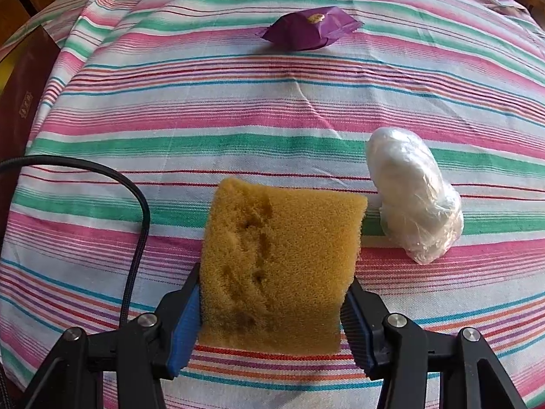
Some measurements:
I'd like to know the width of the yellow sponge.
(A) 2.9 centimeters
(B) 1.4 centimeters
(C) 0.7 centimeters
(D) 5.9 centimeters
D
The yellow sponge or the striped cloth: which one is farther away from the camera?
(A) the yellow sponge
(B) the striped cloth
B
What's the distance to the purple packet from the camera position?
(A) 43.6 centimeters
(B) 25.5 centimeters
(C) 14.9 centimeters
C
